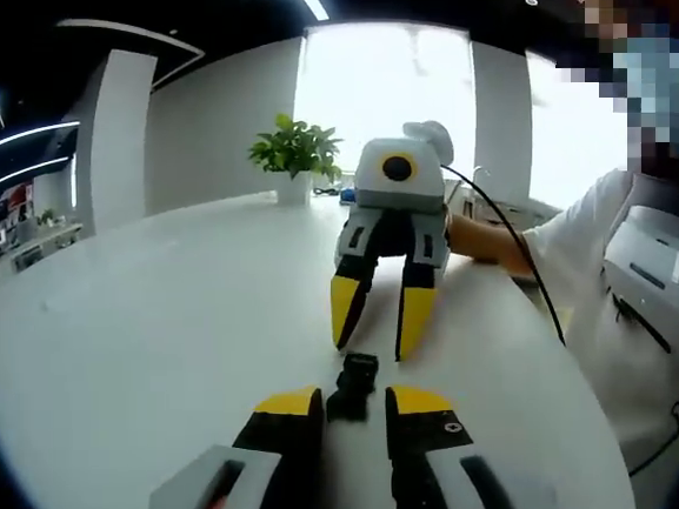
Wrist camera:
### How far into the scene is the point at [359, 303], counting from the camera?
7.1 in

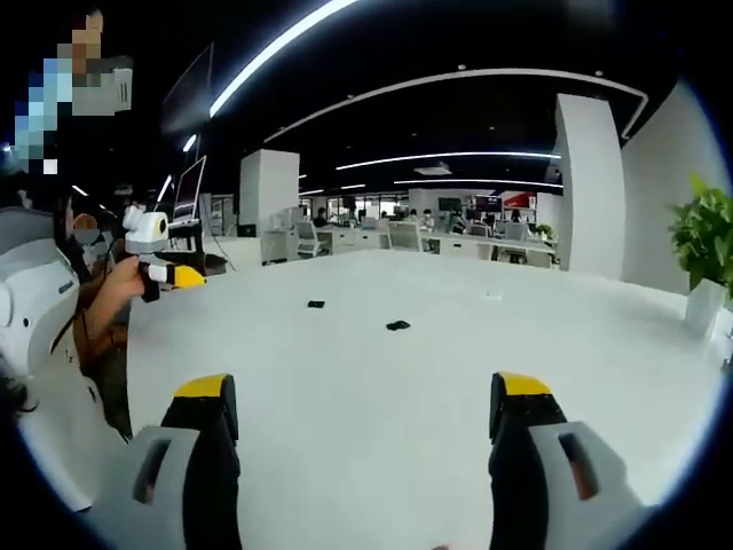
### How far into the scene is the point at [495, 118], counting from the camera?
106.6 in

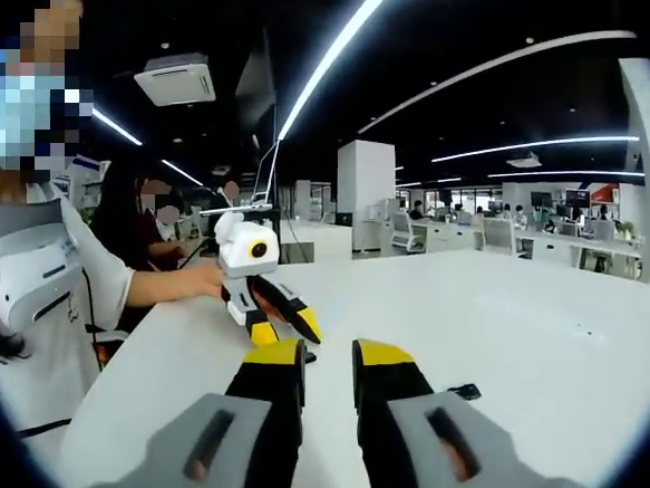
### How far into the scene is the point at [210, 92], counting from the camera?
91.3 in

